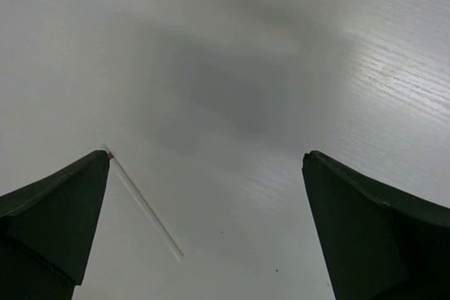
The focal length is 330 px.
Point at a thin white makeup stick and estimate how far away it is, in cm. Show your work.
Location: (122, 172)
Endpoints: (103, 146), (181, 259)
Size in pixels = sqrt((181 - 103)^2 + (259 - 146)^2) = 137 px
Physical size ≈ 12.8 cm
Distance from the camera = focal length * physical size / size in pixels = 330 * 12.8 / 137 = 30.8 cm
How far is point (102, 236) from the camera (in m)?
0.33
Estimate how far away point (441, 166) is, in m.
0.23
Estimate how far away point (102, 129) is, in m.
0.30
